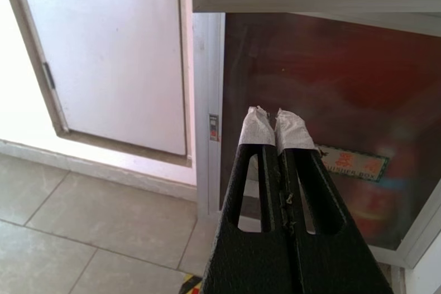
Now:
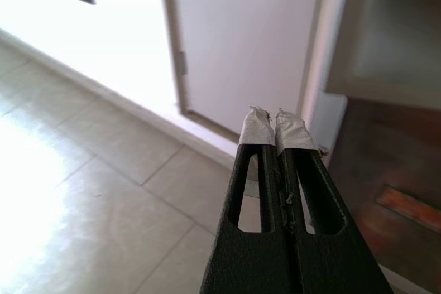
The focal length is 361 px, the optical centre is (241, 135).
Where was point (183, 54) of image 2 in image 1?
[47, 65]
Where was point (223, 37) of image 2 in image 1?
[89, 35]
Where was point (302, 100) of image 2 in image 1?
[185, 87]
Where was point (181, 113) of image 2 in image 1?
[60, 134]
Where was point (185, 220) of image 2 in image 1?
[85, 248]
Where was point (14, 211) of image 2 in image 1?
out of view
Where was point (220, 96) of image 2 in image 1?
[100, 105]
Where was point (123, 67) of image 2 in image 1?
out of view
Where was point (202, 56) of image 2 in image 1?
[71, 63]
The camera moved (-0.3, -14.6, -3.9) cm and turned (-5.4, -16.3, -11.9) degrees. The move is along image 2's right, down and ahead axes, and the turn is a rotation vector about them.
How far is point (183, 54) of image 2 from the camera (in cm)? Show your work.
In image 1: (47, 65)
Lens distortion: small
With the camera's turn undone = (47, 65) rotated by (5.4, 16.3, 11.9) degrees = (181, 12)
Disparity in y = 12 - 54 = -42 px
Pixels from centre = 12 - 135 = -123 px
Depth = (focal length * move down - pixels from centre * move ahead) / disparity = (361 * (-14.6) - (-123) * (-3.9)) / (-42) = (-5270.6 - 479.7) / (-42) = -5750.3 / (-42) = 136.9 cm
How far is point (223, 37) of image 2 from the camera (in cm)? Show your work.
In image 1: (89, 35)
Lens distortion: small
With the camera's turn undone = (89, 35) rotated by (5.4, 16.3, 11.9) degrees = (222, -13)
Disparity in y = -13 - 37 = -50 px
Pixels from centre = -13 - 135 = -148 px
Depth = (focal length * move down - pixels from centre * move ahead) / disparity = (361 * (-14.6) - (-148) * (-3.9)) / (-50) = (-5270.6 - 577.2) / (-50) = -5847.8 / (-50) = 117.0 cm
